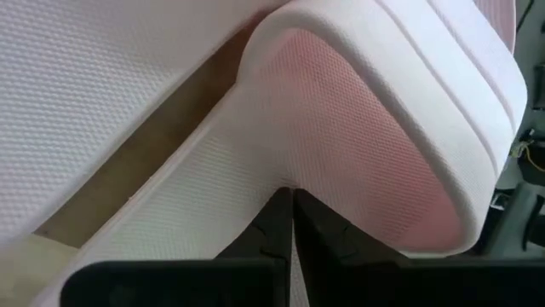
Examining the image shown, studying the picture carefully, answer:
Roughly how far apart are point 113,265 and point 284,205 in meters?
0.058

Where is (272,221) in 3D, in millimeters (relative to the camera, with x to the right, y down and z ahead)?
(0, 19, 76)

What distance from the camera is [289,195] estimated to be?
0.323ft

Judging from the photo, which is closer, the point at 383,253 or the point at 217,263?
the point at 217,263

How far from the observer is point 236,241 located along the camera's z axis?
6.5cm

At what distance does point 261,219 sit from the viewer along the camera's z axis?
77 mm

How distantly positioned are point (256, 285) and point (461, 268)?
0.089 feet

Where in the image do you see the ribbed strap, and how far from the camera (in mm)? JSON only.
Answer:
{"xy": [399, 111], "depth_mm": 82}

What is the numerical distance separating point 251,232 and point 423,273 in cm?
4.2

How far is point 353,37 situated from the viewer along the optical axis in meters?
0.078

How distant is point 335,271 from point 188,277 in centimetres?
3.7

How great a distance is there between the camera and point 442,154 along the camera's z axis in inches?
3.36

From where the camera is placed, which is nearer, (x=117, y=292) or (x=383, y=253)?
(x=117, y=292)

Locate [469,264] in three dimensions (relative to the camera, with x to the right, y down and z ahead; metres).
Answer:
(0.026, 0.015, 0.036)

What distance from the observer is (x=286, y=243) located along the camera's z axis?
0.219 ft

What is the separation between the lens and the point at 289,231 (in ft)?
0.242

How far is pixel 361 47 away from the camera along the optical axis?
0.079 metres
